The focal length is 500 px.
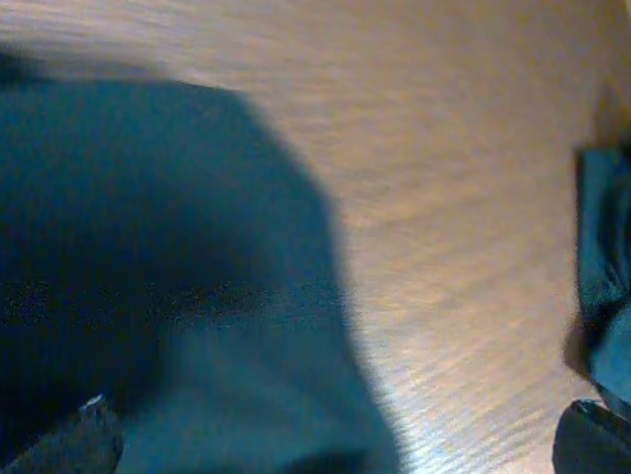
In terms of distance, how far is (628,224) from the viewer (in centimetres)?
31.4

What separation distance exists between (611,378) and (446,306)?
0.124m

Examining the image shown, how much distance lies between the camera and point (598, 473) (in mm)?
79

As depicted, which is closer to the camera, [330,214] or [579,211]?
[330,214]

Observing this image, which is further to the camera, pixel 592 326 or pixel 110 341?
pixel 592 326

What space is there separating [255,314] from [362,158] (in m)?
0.085

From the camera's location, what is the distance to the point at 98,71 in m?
0.157

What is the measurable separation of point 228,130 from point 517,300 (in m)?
0.173

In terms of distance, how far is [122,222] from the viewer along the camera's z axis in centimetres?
14.7

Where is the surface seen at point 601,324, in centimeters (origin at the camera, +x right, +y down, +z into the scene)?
(16.8, 5.2, 28.3)

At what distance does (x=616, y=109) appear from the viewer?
14.87 inches

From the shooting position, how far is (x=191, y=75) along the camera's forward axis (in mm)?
174

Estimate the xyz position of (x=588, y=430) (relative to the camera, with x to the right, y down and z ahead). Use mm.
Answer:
(47, 33, 82)

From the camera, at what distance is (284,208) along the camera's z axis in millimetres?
183

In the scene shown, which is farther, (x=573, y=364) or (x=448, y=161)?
(x=573, y=364)

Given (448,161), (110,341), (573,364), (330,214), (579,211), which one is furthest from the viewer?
(579,211)

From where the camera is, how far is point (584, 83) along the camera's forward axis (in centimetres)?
35.2

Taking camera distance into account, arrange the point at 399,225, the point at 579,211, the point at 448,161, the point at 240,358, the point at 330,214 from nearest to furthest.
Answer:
the point at 240,358 < the point at 330,214 < the point at 399,225 < the point at 448,161 < the point at 579,211

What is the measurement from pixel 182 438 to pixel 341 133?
0.129m

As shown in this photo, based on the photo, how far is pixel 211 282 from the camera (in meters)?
0.158

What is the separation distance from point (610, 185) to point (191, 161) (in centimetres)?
28.3

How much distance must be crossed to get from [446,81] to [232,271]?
0.162 meters

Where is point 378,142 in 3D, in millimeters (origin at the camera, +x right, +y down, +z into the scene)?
(28, -41, 218)
